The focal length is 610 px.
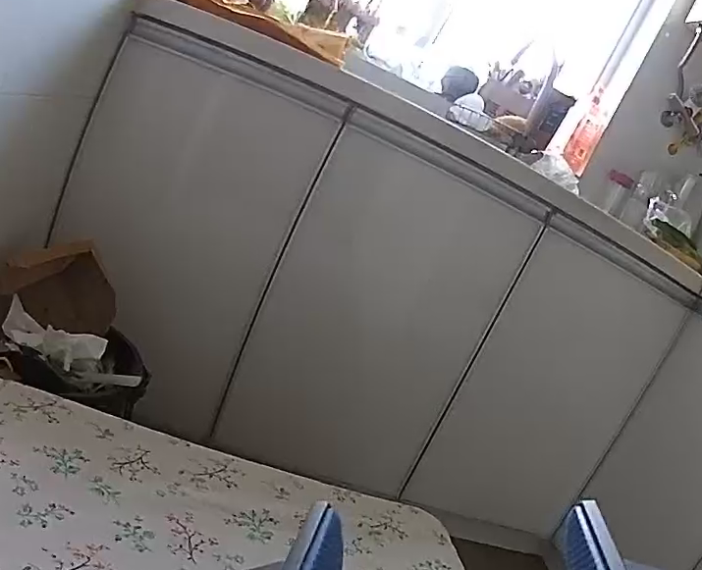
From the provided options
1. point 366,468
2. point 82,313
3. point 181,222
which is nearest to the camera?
point 82,313

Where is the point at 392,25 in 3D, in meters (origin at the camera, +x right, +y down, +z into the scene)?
(0.084, -0.687, 1.499)

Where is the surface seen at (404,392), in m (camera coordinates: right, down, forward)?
(0.096, 0.197, 1.092)

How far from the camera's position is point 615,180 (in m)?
1.557

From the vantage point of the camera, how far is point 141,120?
0.910 m

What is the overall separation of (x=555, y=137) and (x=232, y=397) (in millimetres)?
1100

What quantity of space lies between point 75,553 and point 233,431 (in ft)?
2.155

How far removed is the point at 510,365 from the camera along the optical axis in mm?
1103

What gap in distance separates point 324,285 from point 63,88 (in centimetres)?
53.3

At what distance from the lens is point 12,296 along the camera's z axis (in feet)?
2.393

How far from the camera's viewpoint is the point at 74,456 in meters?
0.526

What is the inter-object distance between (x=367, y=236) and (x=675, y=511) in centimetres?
75.1

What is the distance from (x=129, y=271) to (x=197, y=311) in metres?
0.138

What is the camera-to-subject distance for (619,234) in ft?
3.445

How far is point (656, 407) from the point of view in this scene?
1.110 metres

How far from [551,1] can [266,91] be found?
1069 millimetres

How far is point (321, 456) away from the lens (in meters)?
1.109

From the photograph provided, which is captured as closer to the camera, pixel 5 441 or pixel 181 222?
pixel 5 441

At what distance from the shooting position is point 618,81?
61.07 inches

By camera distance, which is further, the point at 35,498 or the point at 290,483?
the point at 290,483

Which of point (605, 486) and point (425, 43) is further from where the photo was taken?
point (425, 43)

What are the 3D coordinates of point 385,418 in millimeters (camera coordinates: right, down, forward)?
(62, 246, 1102)

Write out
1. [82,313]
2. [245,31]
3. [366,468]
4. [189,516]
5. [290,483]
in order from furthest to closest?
[366,468], [245,31], [82,313], [290,483], [189,516]
